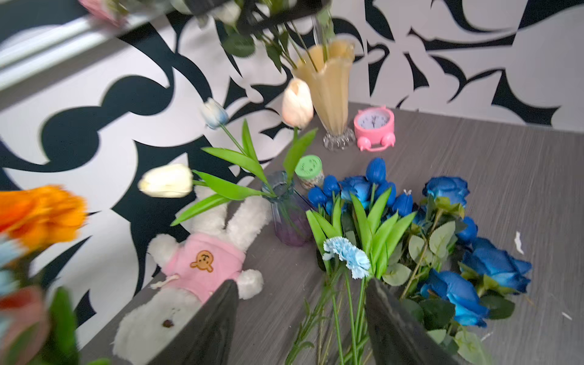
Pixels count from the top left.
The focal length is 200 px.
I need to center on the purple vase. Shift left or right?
left
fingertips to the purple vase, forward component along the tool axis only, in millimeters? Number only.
222
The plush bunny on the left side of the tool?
Yes.
